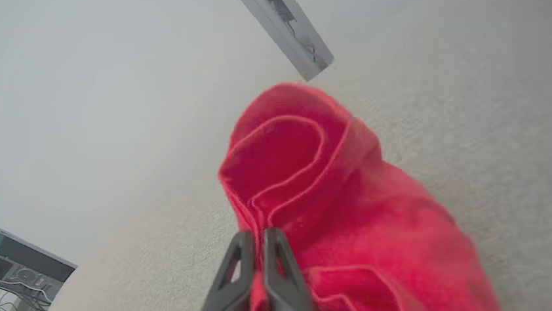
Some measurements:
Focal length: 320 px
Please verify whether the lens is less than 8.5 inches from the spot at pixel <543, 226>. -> Yes
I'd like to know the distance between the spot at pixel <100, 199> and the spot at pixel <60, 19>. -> 18.9 inches
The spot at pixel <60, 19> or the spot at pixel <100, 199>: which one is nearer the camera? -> The spot at pixel <60, 19>
